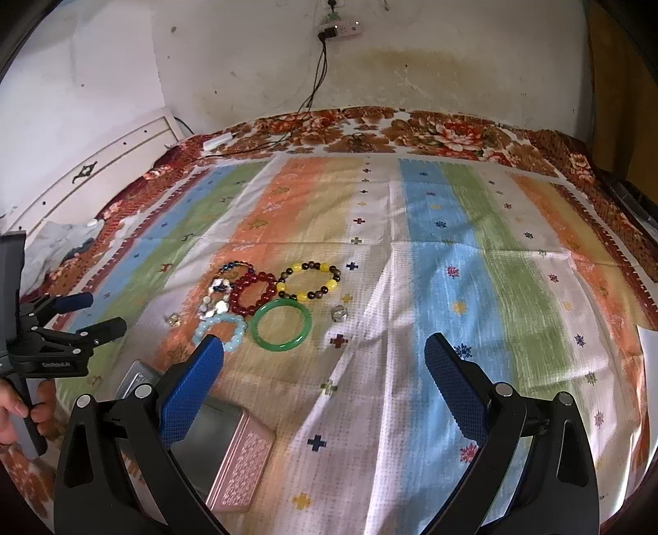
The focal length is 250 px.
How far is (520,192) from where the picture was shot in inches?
19.04

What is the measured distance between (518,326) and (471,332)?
0.07m

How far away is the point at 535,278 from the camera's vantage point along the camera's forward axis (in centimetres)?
28.7

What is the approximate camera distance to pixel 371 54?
2.319 ft

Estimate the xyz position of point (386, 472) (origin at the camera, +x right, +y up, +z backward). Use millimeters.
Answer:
(48, -167, -155)

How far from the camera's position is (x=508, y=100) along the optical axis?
65.7 centimetres

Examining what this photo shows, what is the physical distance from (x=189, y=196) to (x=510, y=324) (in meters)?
0.77

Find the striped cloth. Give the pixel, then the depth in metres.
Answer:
[452, 288], 0.299 metres

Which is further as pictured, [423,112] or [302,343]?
[423,112]

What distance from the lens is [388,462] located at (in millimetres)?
162

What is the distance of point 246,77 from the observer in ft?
2.81

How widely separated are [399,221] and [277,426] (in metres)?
0.36

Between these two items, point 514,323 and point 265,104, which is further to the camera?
point 265,104

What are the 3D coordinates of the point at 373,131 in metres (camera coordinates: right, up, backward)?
(0.161, 0.493, -0.795)

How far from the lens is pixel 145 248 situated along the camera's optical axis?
0.46 meters

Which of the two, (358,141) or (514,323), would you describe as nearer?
(514,323)

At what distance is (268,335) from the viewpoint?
0.28 meters

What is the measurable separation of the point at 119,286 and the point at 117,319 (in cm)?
31.1
